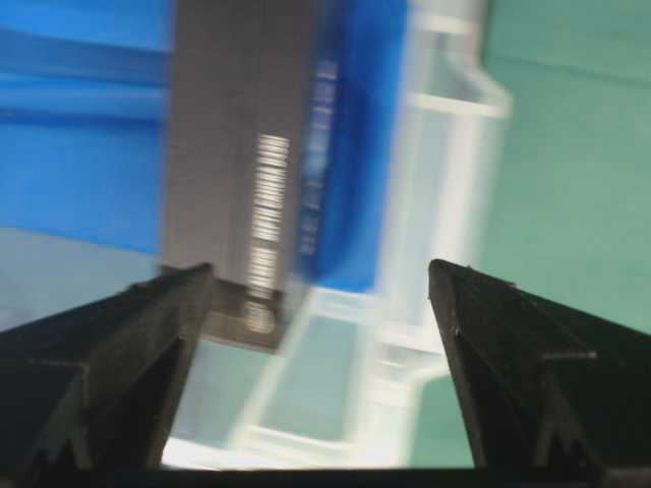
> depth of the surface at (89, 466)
The surface at (89, 466) sits about 99 mm away.
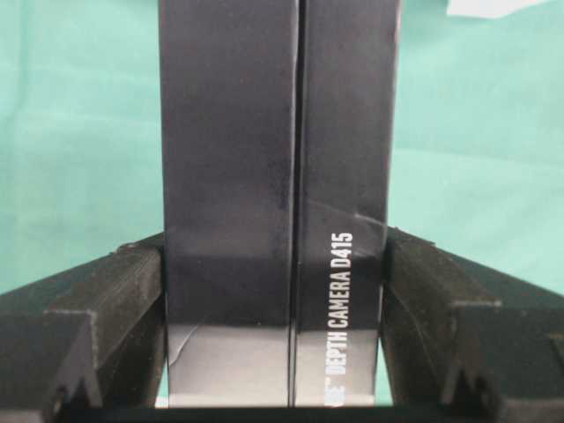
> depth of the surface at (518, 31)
The surface at (518, 31) sits about 395 mm away.
